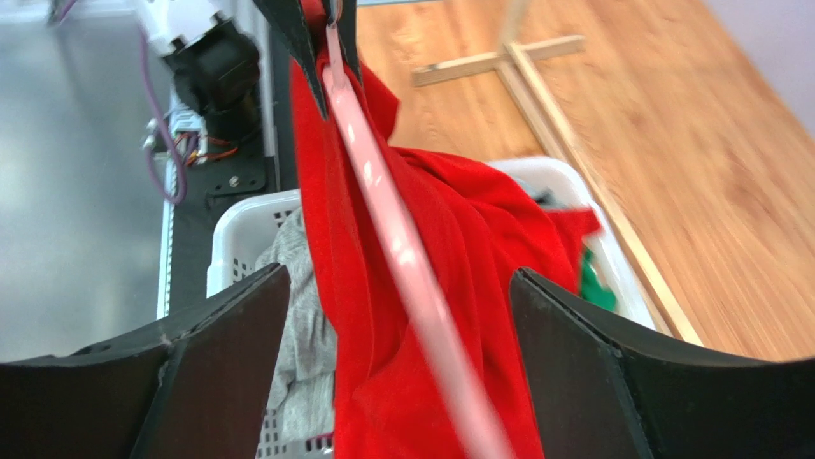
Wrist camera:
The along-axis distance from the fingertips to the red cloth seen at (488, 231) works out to 12.0 centimeters.
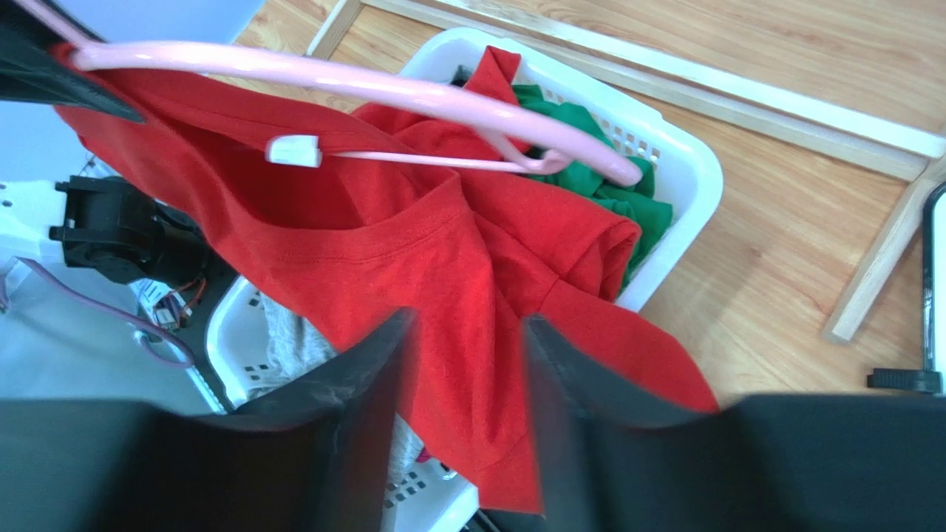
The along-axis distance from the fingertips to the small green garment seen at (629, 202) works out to 15.3 centimeters.
